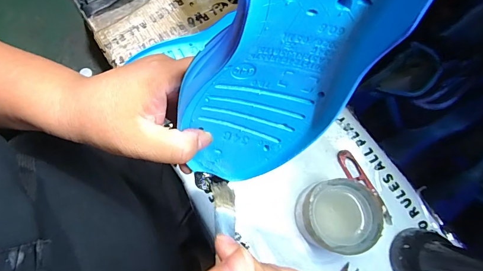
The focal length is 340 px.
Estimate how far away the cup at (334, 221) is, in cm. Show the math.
Edge pixels: (294, 217), (384, 217)
Physical size ≈ 10.7 cm
Size in pixels = 384 - 294 = 90 px
Distance from the camera = focal length · physical size / size in pixels = 340 · 10.7 / 90 = 40.4 cm
